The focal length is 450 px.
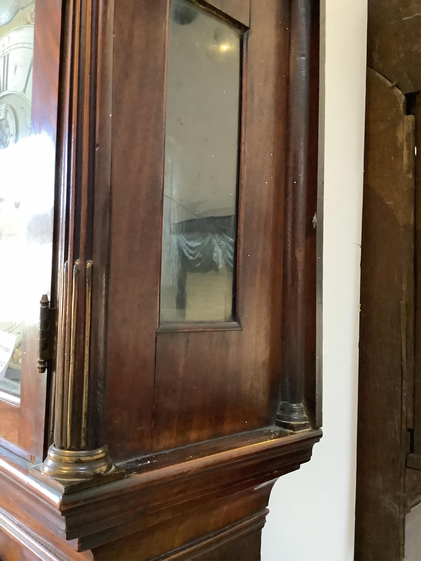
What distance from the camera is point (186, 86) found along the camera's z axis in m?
0.57

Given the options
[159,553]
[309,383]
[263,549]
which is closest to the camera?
[159,553]

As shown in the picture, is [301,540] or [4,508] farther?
[301,540]

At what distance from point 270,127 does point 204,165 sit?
145 millimetres

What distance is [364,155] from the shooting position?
1.03 metres

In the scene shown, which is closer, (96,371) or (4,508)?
(96,371)

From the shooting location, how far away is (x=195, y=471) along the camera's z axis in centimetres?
50

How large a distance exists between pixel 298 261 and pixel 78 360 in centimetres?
38

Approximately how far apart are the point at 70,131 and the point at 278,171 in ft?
1.09

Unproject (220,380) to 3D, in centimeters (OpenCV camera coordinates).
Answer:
(1, 13, 58)

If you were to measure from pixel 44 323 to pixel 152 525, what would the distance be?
0.26m

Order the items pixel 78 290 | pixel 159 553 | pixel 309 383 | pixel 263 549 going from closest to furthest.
pixel 78 290 < pixel 159 553 < pixel 309 383 < pixel 263 549

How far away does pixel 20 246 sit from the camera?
536mm

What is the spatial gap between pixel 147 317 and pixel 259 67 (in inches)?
15.9

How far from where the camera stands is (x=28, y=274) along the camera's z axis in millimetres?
511

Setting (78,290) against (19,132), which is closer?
(78,290)

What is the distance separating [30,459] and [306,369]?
40cm

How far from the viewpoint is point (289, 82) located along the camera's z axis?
691mm

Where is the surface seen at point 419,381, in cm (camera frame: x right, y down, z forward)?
(45, 22, 96)

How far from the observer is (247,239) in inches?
24.7

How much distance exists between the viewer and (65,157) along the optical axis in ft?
1.51

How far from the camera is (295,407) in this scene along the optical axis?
662 millimetres

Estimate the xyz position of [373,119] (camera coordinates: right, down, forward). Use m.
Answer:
(0.37, -0.37, 1.02)
